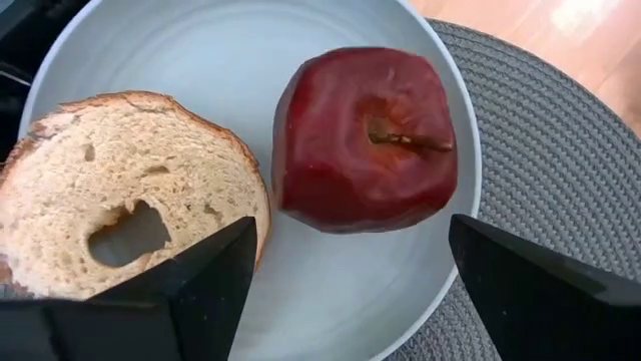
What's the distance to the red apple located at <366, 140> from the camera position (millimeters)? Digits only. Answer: 95
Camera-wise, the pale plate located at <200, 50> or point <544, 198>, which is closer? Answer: pale plate located at <200, 50>
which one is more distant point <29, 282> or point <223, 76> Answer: point <223, 76>
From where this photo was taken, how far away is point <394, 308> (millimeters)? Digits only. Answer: 153
